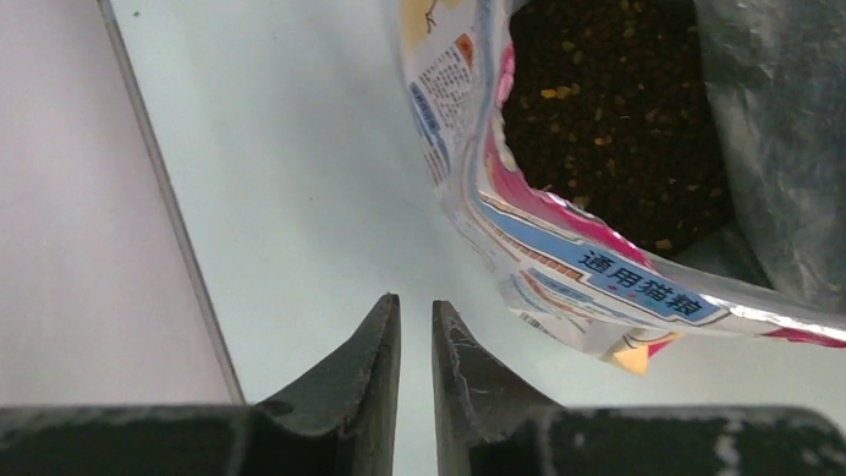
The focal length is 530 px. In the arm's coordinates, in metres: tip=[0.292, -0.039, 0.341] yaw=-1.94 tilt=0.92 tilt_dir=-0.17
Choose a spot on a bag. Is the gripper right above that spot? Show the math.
Bag: at (813, 18)
Going straight down, the gripper lands at: (508, 270)
Error right in the picture ≈ 0.144 m
Error up in the picture ≈ 0.110 m
Picture right, in the arm's axes = (cos(yaw), sin(yaw)) = (cos(-1.94), sin(-1.94)) = (-0.361, -0.933)
Picture up, in the arm's axes = (-sin(yaw), cos(yaw)) = (0.933, -0.361)
Move = error right × picture right + error up × picture up = 0.144 × (-0.361, -0.933) + 0.110 × (0.933, -0.361) = (0.051, -0.174) m
Goal = tip + move = (0.292, -0.039) + (0.051, -0.174) = (0.343, -0.213) m
Distance to move = √(0.051² + (-0.174)²) = 0.181 m
Lined up (within 0.02 m)? 0.181 ≥ 0.02, so no
